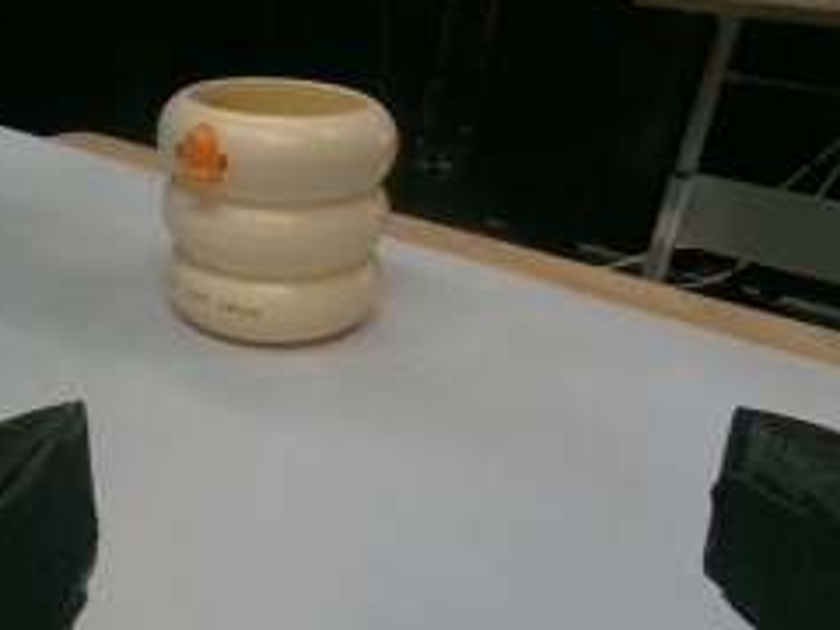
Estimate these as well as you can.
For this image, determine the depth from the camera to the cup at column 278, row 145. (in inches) About 12 in.
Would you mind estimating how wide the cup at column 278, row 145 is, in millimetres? About 97 mm.
